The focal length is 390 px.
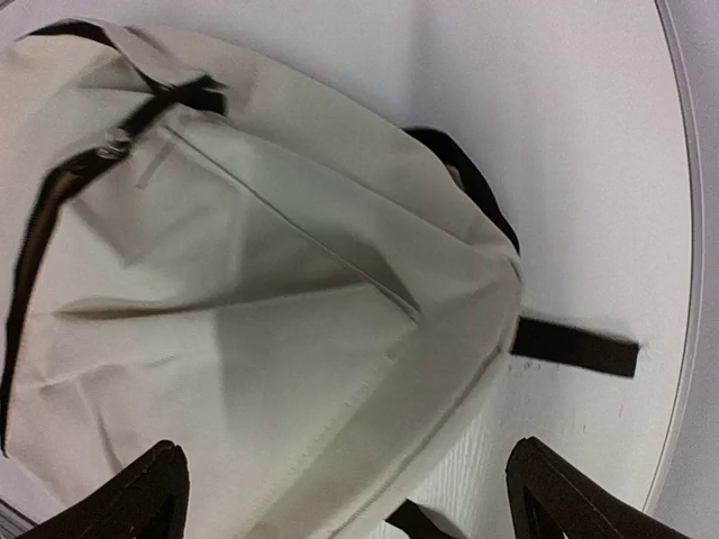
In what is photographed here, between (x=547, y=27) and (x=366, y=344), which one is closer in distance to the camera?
(x=366, y=344)

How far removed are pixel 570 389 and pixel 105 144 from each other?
0.30 m

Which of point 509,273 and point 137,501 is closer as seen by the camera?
point 137,501

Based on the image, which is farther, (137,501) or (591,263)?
(591,263)

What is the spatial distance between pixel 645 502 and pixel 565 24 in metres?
0.39

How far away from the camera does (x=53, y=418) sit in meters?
0.17

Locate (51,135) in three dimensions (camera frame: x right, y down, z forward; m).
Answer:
(-0.180, -0.081, 0.175)

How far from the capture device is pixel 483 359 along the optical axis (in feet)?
0.43

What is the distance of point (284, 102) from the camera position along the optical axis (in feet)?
0.59

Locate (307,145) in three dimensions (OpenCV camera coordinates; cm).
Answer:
(-1.9, -5.5, 16.3)

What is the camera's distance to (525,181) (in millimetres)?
228

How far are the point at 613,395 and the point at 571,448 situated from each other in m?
0.05

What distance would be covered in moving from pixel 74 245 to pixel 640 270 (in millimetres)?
329

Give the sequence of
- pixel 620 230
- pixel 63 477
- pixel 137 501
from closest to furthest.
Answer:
pixel 137 501
pixel 63 477
pixel 620 230

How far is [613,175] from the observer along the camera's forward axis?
21.8 cm

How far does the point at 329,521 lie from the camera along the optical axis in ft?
0.44

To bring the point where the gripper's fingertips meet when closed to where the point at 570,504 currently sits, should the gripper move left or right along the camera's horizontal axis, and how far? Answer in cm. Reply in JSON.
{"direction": "right", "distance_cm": 4.4}

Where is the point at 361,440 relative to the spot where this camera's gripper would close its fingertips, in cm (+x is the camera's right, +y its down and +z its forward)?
(0.2, 1.4, 4.5)

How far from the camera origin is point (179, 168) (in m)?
0.15

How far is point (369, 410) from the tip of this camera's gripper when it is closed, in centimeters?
4.8

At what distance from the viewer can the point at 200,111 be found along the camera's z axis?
0.514 feet

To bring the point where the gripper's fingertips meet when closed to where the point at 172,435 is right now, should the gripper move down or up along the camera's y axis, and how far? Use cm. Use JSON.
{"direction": "down", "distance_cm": 2.3}

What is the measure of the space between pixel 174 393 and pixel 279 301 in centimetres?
6.4

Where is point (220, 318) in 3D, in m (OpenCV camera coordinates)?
(-0.048, 0.018, 0.137)

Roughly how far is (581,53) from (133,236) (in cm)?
30.5

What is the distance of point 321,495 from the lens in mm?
141

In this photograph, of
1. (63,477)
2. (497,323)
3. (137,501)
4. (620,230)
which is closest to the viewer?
(137,501)
